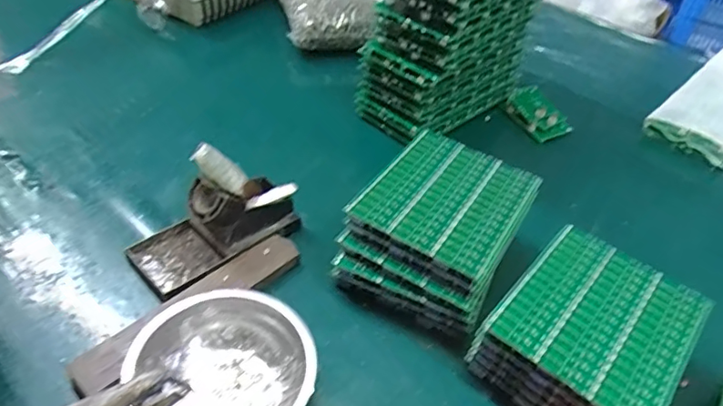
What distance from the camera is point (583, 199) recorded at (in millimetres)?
617

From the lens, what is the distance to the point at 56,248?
18.82 inches

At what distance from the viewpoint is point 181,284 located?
0.459 m

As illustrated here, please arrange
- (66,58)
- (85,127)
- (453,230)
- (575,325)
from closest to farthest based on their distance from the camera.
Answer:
1. (575,325)
2. (453,230)
3. (85,127)
4. (66,58)

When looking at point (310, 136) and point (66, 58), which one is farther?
point (310, 136)

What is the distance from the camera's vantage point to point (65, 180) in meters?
0.550

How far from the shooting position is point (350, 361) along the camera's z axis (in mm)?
433

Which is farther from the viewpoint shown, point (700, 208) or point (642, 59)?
point (642, 59)

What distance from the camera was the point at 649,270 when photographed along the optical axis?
446 millimetres

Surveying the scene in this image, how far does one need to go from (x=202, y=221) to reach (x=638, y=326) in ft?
1.178

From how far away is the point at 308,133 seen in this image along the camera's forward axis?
1080mm

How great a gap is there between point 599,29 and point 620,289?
684 millimetres

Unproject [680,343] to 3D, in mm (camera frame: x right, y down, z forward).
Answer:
(236, 104, 396)

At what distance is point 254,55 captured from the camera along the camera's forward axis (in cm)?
94.6

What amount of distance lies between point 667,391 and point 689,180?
1.284 feet

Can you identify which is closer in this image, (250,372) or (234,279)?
(250,372)

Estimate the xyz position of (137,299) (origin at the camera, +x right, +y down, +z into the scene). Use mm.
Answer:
(-188, 81, 450)

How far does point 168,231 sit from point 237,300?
0.124 m

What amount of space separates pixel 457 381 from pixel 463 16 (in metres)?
0.362

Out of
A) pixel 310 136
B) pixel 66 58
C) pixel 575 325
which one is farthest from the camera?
pixel 310 136

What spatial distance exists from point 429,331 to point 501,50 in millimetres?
392

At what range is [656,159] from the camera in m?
0.695

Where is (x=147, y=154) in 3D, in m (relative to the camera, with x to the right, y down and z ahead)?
(-0.238, -0.054, 0.597)
